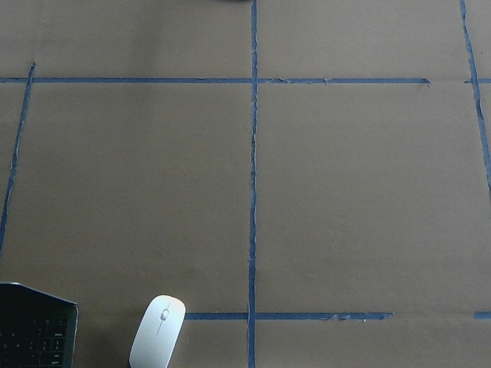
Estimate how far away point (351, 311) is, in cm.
76.0
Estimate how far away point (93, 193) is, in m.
0.819
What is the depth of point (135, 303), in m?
0.760
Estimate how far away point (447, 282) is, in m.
0.775
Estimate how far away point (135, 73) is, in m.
0.897
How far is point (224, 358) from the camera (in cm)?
73.6
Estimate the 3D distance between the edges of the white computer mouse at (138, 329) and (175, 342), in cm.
5.8
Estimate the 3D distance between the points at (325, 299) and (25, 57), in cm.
67.3
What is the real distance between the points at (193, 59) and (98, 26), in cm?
19.4
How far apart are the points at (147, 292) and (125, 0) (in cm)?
54.0
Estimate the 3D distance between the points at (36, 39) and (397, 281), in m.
0.763
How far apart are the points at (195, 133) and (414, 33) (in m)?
0.448
